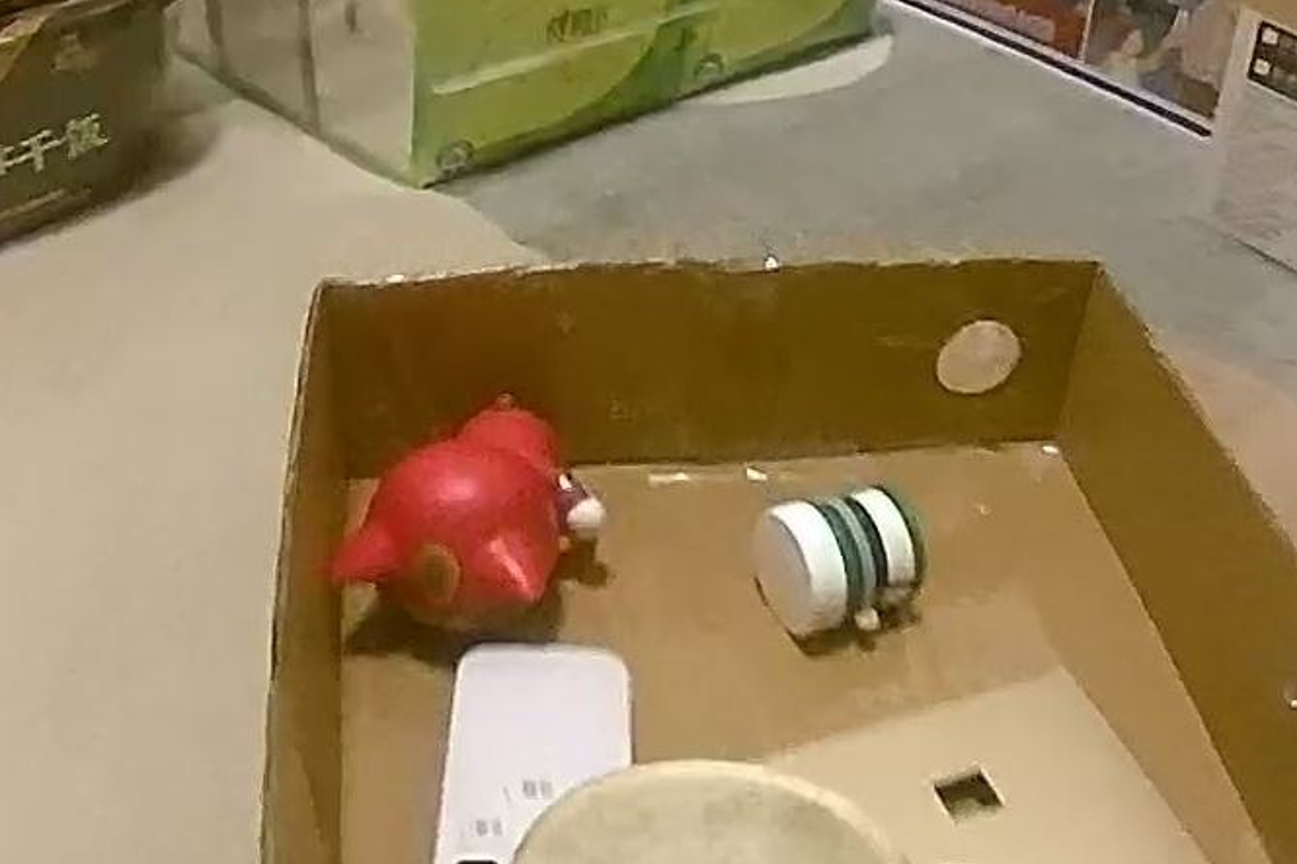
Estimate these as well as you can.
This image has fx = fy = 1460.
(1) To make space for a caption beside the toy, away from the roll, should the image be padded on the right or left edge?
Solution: left
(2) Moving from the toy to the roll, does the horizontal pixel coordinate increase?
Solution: yes
